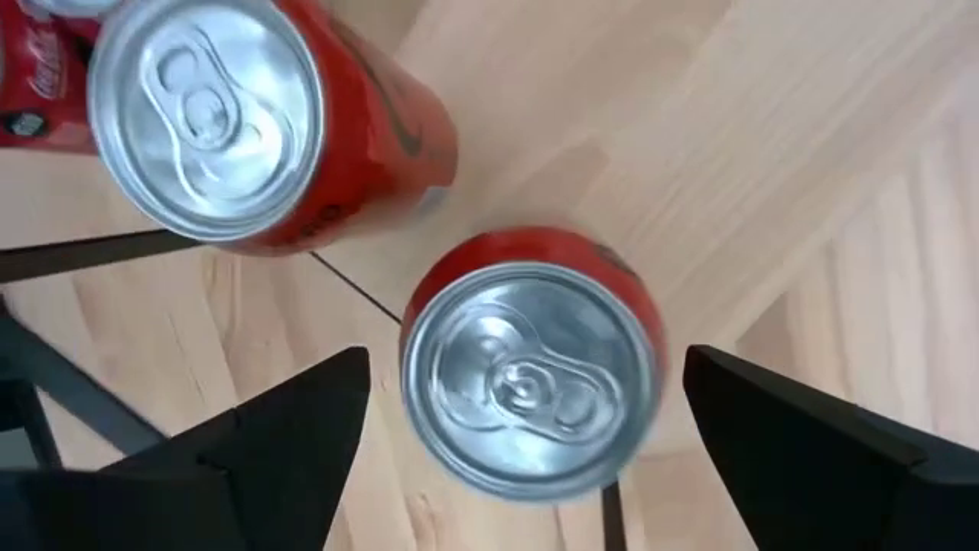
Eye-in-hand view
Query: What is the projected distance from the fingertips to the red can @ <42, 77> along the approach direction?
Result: 9.2 cm.
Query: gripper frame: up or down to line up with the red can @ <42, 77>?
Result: Up.
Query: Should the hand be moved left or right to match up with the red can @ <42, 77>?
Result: Left.
